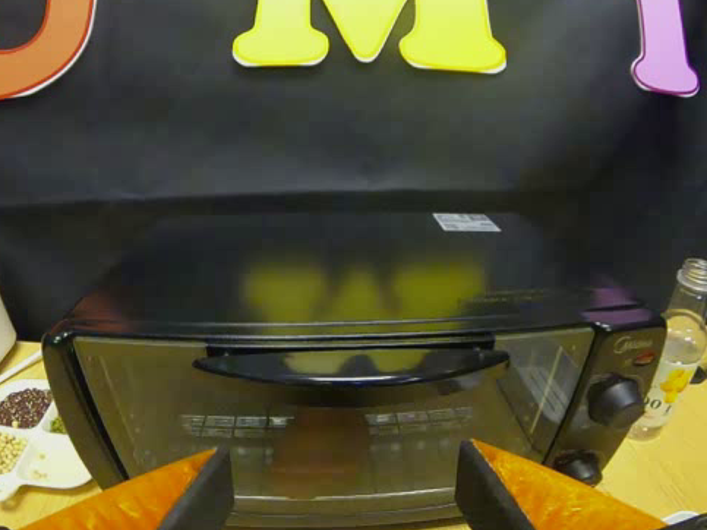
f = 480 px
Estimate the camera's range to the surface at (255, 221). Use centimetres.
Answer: 34.6
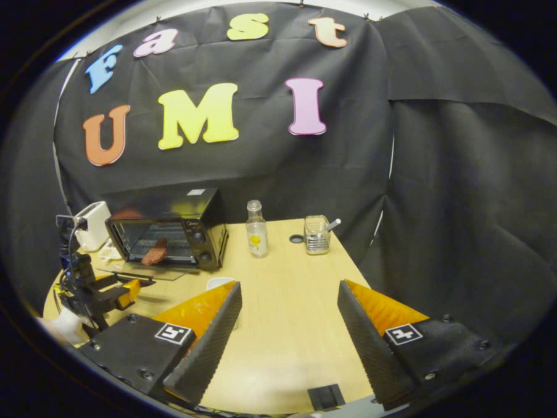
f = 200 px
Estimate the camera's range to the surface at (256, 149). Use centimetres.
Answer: 75.0
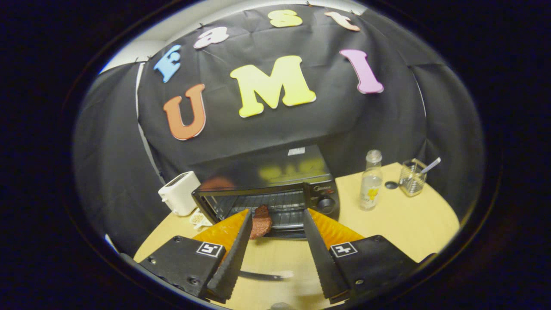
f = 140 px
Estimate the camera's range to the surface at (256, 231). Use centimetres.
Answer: 30.5
